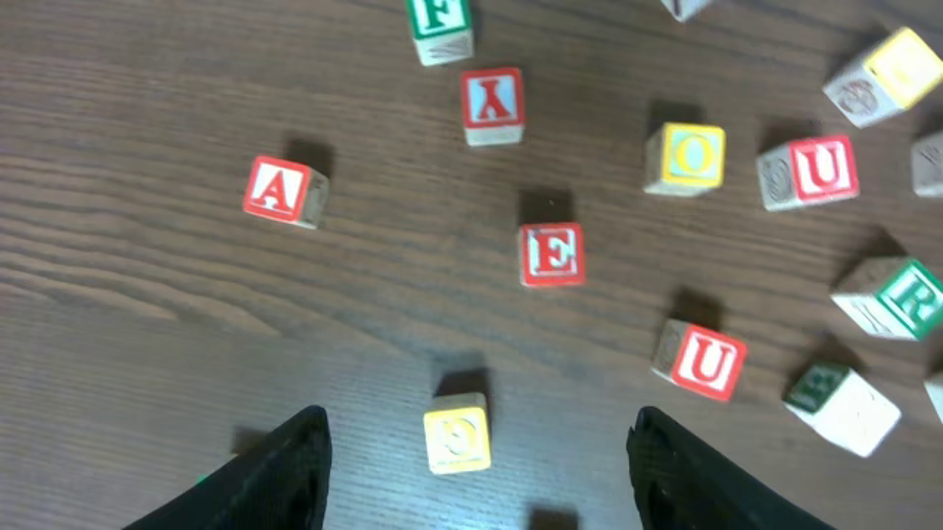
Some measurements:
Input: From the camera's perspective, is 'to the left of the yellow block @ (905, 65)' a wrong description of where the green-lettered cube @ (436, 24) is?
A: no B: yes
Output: A
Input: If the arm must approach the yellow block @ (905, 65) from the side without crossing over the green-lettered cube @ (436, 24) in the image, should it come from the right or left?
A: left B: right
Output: B
